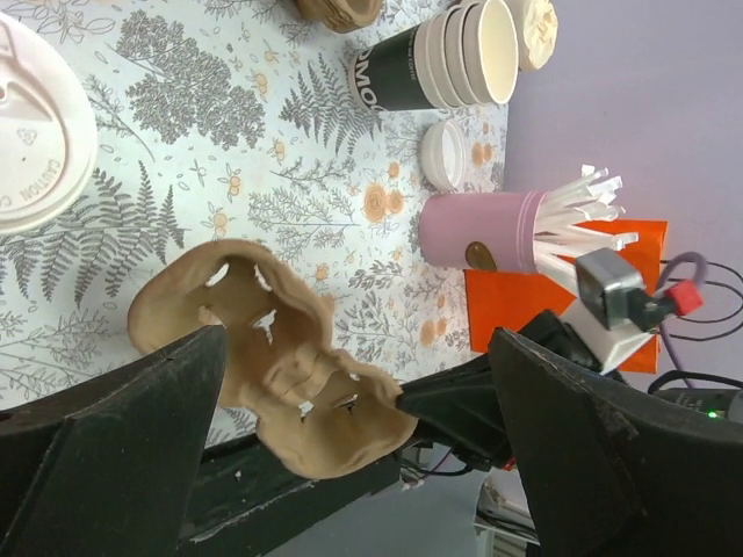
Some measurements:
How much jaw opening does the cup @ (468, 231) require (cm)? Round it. Roughly 10 cm.
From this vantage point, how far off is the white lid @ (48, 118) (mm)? I'd estimate 186 mm.
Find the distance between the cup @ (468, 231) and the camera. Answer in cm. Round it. 58 cm.
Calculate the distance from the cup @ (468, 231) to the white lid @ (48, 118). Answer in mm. Straight line: 471 mm.
